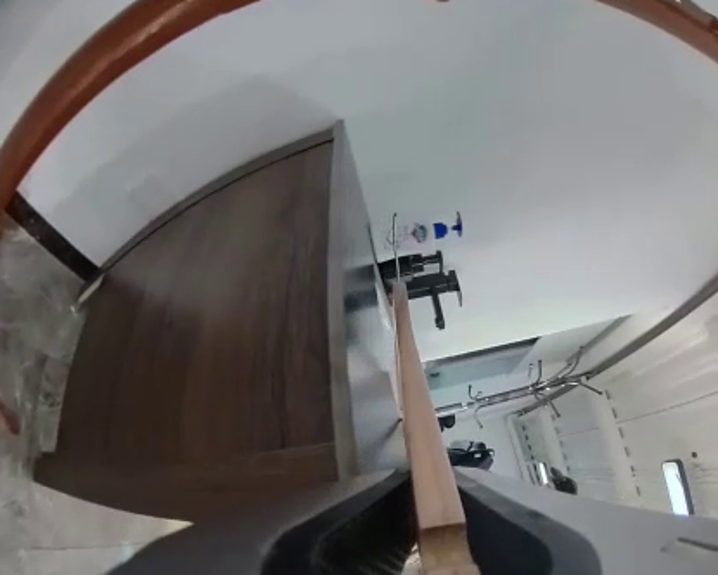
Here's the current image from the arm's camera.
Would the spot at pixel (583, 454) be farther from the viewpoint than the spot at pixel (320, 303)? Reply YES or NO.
YES
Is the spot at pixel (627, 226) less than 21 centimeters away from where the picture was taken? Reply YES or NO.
NO
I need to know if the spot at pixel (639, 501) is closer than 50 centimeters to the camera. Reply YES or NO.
NO
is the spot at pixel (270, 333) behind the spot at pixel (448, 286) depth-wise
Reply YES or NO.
NO
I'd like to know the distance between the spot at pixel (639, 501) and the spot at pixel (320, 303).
approximately 357.3 centimeters
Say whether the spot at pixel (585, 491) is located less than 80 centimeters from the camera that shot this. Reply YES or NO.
NO
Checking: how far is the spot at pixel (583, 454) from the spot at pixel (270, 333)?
approximately 419.2 centimeters
